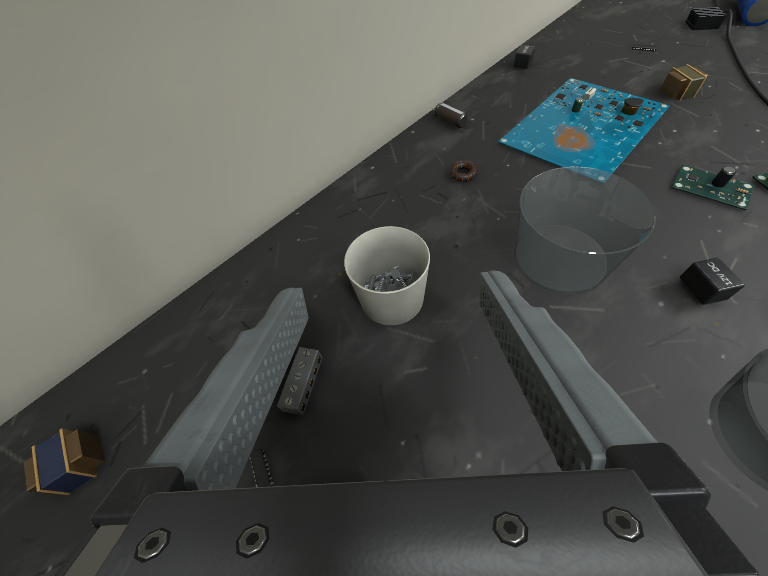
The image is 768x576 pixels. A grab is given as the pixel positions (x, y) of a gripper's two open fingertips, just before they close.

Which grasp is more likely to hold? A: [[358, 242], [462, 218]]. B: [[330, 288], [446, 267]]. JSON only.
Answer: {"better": "B", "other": "misses"}

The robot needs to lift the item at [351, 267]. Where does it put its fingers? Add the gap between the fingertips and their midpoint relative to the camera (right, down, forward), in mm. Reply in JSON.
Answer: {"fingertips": [[335, 293], [445, 278]], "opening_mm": 74, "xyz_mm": [4, -1, 242]}

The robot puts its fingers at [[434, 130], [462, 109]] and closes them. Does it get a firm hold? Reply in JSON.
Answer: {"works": true}

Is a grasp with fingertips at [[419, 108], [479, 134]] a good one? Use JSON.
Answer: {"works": false, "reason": "blocked"}

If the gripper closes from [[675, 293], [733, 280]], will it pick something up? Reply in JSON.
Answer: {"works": true}

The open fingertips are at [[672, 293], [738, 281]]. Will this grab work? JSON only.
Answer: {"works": true}

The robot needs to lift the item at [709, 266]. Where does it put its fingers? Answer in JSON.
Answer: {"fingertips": [[657, 255], [762, 317]]}

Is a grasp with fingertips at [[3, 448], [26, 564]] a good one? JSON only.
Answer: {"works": false, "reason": "misses"}

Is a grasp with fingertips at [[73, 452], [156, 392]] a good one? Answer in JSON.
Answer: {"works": false, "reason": "finger_hits_object"}

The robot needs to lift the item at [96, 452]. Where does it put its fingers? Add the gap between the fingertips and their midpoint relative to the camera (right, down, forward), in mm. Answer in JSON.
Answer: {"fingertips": [[24, 493], [117, 434]], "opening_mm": 51, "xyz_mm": [-178, 100, 206]}

